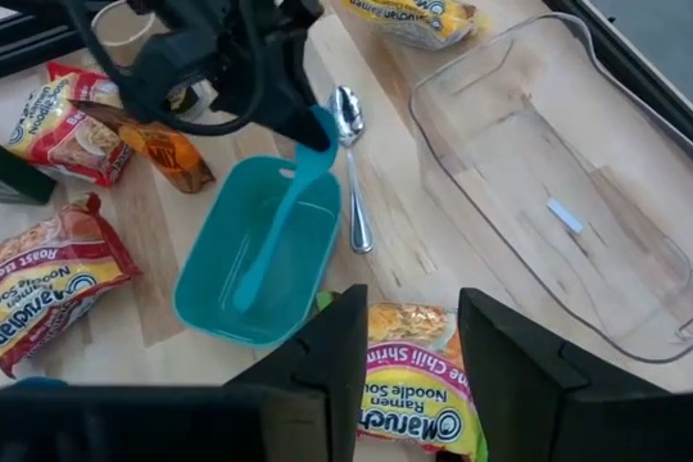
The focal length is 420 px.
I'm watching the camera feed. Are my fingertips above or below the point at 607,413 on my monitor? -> The fingertips appear above the point at 607,413 in the photo.
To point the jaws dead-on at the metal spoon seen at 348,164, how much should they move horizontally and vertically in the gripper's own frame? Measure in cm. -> Move the gripper 4.0 cm to the left and 2.9 cm down.
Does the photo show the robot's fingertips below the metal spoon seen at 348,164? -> Yes.
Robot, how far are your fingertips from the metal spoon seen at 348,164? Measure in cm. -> 33.0 cm away.
